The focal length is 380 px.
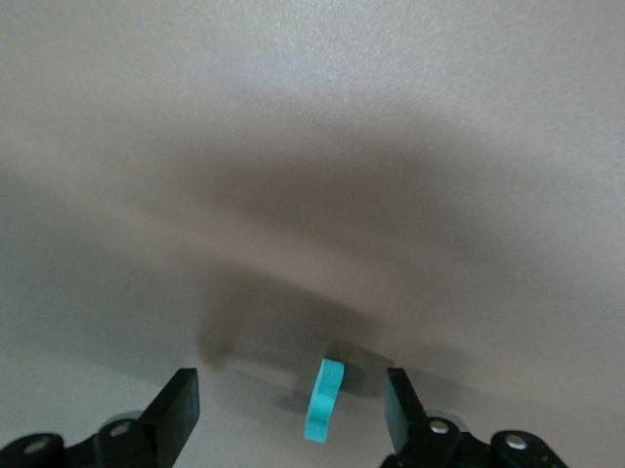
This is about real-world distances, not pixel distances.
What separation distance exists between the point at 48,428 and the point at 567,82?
0.837ft

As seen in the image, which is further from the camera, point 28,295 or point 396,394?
point 28,295

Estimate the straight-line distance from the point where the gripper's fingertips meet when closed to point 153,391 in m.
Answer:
0.062

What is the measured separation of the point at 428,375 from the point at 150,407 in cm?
10.5

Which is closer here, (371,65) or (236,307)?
(371,65)

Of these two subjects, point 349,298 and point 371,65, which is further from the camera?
point 349,298

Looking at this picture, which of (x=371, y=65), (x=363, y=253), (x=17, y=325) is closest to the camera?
(x=371, y=65)

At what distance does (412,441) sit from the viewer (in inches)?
4.02

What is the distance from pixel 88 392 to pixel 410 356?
0.144 metres

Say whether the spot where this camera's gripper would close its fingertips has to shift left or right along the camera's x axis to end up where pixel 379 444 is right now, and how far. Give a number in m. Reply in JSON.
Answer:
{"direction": "right", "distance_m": 0.039}

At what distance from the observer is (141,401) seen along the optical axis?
0.557ft

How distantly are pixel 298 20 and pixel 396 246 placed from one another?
0.080 metres

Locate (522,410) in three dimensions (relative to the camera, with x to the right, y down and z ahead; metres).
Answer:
(0.088, 0.073, 0.159)

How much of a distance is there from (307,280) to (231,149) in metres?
0.055

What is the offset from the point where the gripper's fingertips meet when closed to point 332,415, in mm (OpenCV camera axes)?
(18, 16, 2)

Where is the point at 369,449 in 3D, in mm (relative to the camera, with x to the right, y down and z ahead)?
(25, 97, 172)

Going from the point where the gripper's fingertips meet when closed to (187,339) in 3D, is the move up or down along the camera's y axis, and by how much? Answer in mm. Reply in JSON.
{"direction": "up", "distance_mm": 20}

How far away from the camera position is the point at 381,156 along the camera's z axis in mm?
125

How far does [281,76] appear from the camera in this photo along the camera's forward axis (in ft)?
0.389

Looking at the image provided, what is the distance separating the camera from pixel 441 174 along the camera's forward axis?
12.6cm

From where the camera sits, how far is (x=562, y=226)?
130 millimetres

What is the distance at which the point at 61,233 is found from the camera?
142 millimetres

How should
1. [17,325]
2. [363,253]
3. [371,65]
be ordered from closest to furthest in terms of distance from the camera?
1. [371,65]
2. [363,253]
3. [17,325]

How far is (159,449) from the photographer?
11.6 centimetres

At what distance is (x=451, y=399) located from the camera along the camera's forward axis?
0.522 feet

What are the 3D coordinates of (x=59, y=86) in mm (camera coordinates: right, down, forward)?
(-84, -50, 123)

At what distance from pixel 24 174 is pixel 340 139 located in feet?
0.372
